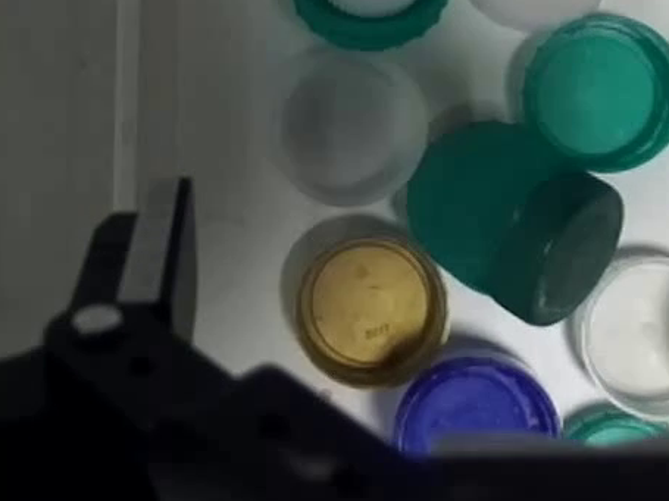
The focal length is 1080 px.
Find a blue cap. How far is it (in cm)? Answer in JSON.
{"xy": [475, 397], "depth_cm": 26.8}
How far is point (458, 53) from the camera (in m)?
0.278
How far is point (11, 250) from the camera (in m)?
0.278
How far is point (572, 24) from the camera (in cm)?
27.3
